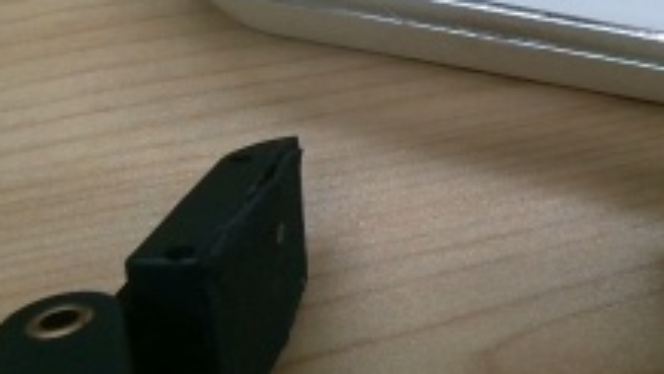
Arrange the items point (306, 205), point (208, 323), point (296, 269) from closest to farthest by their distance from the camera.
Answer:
point (208, 323), point (296, 269), point (306, 205)

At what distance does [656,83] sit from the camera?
4.10 inches

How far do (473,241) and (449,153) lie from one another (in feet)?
0.059

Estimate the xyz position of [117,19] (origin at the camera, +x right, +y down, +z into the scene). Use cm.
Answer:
(-4.5, -3.6, 14.7)

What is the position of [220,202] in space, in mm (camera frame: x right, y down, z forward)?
(-12, 2, 80)

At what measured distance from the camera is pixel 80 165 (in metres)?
0.132

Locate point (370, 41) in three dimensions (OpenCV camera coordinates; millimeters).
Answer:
(7, -27, 121)

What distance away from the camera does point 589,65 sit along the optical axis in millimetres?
103

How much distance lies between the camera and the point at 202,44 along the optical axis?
0.141 meters

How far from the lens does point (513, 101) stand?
0.126 meters

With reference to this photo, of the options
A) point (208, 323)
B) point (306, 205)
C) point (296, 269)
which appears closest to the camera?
point (208, 323)

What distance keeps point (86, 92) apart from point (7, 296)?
0.041 meters

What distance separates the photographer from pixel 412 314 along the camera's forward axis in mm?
111

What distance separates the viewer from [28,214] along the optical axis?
0.129 meters

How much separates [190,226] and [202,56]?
7.3cm

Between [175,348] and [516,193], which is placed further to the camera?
[516,193]

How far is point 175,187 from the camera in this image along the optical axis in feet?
0.417

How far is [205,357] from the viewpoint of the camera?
0.070 meters

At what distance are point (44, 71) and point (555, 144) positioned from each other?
10.3 cm

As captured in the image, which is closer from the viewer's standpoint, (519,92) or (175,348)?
(175,348)

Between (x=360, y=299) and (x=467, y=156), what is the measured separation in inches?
1.30

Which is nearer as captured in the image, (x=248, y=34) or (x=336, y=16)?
(x=336, y=16)

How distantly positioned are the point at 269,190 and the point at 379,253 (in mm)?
38
